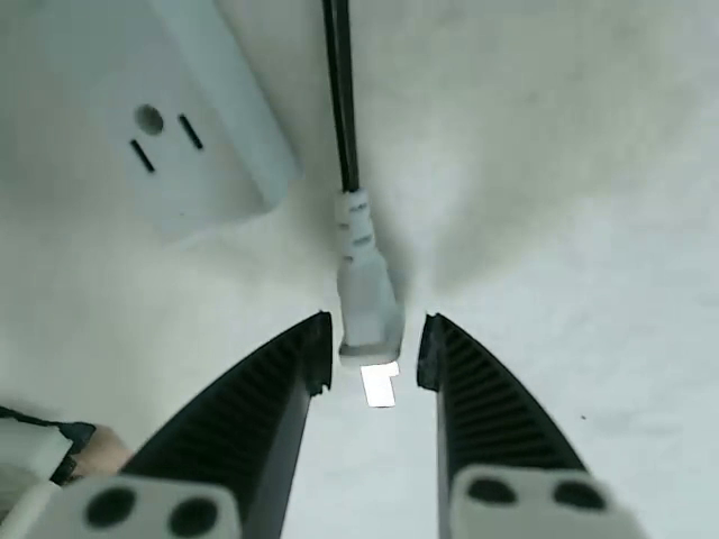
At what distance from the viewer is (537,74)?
0.338 feet

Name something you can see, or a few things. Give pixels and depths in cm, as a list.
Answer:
- white two-prong plug (370, 303): 12.1 cm
- white outlet socket (192, 124): 9.7 cm

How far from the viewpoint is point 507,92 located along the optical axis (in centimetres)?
10.5

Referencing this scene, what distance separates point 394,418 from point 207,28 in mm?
118

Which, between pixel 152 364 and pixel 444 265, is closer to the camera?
pixel 444 265

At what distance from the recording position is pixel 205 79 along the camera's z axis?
0.308 ft

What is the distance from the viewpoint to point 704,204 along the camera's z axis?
11.2cm

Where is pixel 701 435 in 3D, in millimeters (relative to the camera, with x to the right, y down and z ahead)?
(100, 50, 146)

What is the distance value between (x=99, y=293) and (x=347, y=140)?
0.087m

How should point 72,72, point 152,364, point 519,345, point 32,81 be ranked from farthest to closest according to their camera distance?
1. point 152,364
2. point 519,345
3. point 32,81
4. point 72,72

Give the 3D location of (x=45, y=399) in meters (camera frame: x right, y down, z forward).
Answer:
(-0.104, 0.046, 0.173)

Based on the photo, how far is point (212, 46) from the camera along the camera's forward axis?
3.89 inches

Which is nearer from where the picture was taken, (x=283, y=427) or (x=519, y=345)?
(x=283, y=427)

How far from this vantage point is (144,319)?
150 millimetres

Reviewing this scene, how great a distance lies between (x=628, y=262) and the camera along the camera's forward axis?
122 mm

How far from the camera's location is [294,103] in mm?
112

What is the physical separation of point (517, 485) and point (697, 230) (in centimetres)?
7.7
